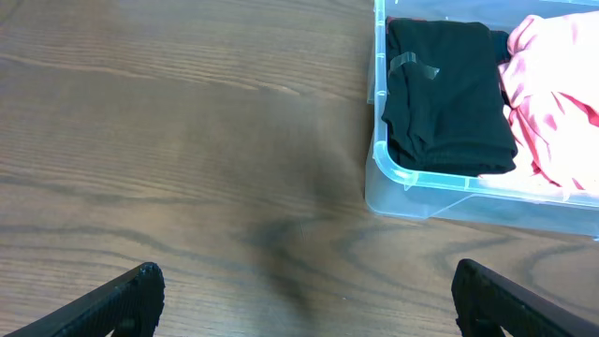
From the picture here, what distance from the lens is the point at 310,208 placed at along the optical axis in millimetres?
367

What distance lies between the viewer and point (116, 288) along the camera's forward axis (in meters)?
0.074

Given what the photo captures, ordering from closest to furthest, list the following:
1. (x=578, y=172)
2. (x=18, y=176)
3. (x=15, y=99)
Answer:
(x=578, y=172)
(x=18, y=176)
(x=15, y=99)

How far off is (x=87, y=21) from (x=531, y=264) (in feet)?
2.419

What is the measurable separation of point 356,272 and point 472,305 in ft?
0.854

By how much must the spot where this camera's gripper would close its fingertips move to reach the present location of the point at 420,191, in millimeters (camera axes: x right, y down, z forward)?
(111, -13, 184)

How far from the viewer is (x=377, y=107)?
275 millimetres

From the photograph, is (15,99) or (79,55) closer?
(15,99)

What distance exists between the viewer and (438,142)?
10.64 inches

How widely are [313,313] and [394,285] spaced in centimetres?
9.3

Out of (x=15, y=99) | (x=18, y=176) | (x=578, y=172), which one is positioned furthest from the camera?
(x=15, y=99)

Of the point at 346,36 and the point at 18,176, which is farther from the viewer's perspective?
the point at 346,36

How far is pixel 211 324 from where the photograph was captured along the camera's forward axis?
305 millimetres

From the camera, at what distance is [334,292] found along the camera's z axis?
1.061 ft

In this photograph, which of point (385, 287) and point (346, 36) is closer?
point (385, 287)

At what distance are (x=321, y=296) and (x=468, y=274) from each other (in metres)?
0.259

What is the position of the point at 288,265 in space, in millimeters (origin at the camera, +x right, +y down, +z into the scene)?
(-14, 106, 335)

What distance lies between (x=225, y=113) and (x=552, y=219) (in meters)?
0.415

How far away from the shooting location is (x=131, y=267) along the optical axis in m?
0.328

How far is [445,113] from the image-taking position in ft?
0.934

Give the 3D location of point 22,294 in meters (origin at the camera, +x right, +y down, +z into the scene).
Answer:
(-0.288, 0.130, 0.312)

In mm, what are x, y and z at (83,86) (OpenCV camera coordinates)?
(-320, -121, 442)

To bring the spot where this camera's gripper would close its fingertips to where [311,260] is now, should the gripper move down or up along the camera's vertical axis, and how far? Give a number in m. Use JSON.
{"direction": "down", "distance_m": 0.068}

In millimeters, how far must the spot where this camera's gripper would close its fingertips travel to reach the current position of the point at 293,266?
251

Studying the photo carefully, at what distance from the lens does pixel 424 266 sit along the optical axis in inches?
13.34

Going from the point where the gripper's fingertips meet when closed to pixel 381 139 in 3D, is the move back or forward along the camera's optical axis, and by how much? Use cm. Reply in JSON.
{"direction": "forward", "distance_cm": 16.4}

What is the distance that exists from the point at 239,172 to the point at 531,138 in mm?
308
